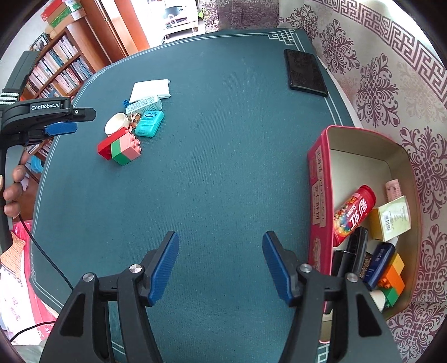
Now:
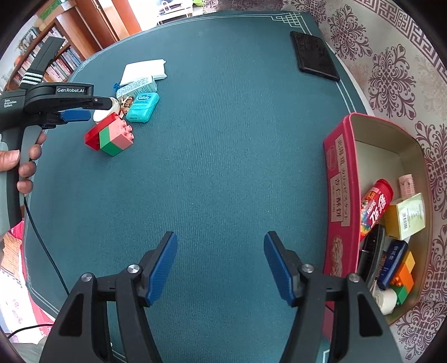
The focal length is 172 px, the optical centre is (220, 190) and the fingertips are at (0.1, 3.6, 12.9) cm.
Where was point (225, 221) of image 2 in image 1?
[217, 223]
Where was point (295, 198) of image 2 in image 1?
[279, 204]
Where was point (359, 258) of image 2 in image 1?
[339, 258]
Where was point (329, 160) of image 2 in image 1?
[311, 170]
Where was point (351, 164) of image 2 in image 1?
[326, 171]
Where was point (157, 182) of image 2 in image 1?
[161, 189]
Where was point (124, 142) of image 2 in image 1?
[132, 153]
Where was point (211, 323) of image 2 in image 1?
[204, 317]
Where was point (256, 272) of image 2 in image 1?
[244, 268]
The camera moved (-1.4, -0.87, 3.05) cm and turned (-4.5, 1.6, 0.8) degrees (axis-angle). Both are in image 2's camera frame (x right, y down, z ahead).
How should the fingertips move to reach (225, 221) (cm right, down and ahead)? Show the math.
Match in image 1: (217, 223)
Lens distortion: small
With the camera's turn undone = (217, 223) rotated by (4.5, -1.6, -0.8) degrees = (213, 209)
Parallax in x = 213 - 225 = -12 px
Pixels from centre = 213 - 220 = -7 px
Depth = (focal length * move right - pixels from centre * move ahead) / parallax = (172 * (-1.4) - (-7) * 3.05) / (-12) = (-240.8 - (-21.35)) / (-12) = -219.45 / (-12) = 18.3 cm
Right of the camera = (x - centre x) * depth / focal length = (225 - 220) * 18.3 / 172 = 0.5 cm
Down from the camera = (y - centre y) * depth / focal length = (221 - 190) * 18.3 / 172 = 3.3 cm
Offset = (right, down, depth) - fingertips = (0.5, 3.3, 18.3) - (0.1, 3.6, 12.9) = (0.4, -0.3, 5.4) cm
Would the fingertips close on that exact spot? no
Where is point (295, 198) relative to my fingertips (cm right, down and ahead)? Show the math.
Match in image 1: (279, 204)
Lens distortion: too large to triangulate
Depth by eye ≈ 17.2 cm
Right of the camera ≈ 8.0 cm
Down from the camera ≈ 0.8 cm
Offset = (right, down, depth) - fingertips = (8.0, 0.8, 17.2) - (0.1, 3.6, 12.9) = (7.9, -2.8, 4.3) cm
Would the fingertips close on that exact spot? no
